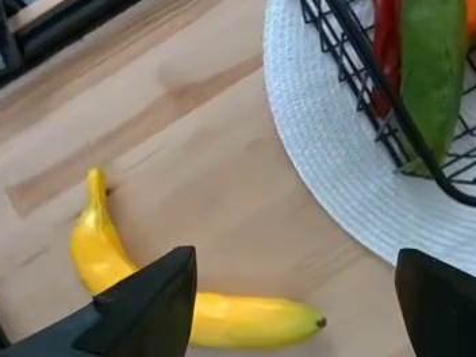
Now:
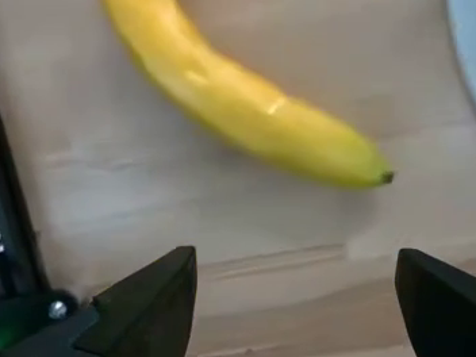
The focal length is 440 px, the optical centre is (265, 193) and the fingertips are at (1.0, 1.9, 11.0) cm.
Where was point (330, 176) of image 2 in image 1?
[280, 341]
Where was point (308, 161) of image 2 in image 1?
[261, 337]
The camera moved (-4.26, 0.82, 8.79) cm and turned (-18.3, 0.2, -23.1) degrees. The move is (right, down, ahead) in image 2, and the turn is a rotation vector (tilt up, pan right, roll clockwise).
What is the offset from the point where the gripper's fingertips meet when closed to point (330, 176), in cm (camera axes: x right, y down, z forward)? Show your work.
In image 1: (280, 341)
Lens distortion: small
With the camera's turn undone = (280, 341) rotated by (18.3, -0.2, 23.1) degrees = (249, 193)
Shift in x = 249 − 330 = -81 px
Pixels from centre = 249 − 265 = -16 px
Depth = (focal length × move right − pixels from centre × move ahead) ÷ shift = (440 × (-4.26) − (-16) × 8.79) ÷ (-81) = (-1874.4 − (-140.64)) ÷ (-81) = -1733.76 ÷ (-81) = 21.4 cm
Right of the camera = (x − centre x) × depth ÷ focal length = (330 − 265) × 21.4 ÷ 440 = 3.2 cm
Down from the camera = (y − centre y) × depth ÷ focal length = (176 − 193) × 21.4 ÷ 440 = -0.8 cm
Offset = (right, down, depth) − fingertips = (3.2, -0.8, 21.4) − (1.0, 1.9, 11.0) = (2.2, -2.7, 10.4) cm
Between the fingers? no
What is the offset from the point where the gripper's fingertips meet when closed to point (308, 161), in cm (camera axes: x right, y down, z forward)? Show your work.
In image 1: (261, 337)
Lens distortion: small
With the camera's turn undone = (261, 337) rotated by (18.3, -0.2, 23.1) degrees = (234, 183)
Shift in x = 234 − 308 = -74 px
Pixels from centre = 234 − 265 = -31 px
Depth = (focal length × move right − pixels from centre × move ahead) ÷ shift = (440 × (-4.26) − (-31) × 8.79) ÷ (-74) = (-1874.4 − (-272.49)) ÷ (-74) = -1601.91 ÷ (-74) = 21.6 cm
Right of the camera = (x − centre x) × depth ÷ focal length = (308 − 265) × 21.6 ÷ 440 = 2.1 cm
Down from the camera = (y − centre y) × depth ÷ focal length = (161 − 193) × 21.6 ÷ 440 = -1.6 cm
Offset = (right, down, depth) − fingertips = (2.1, -1.6, 21.6) − (1.0, 1.9, 11.0) = (1.1, -3.5, 10.6) cm
Between the fingers? no
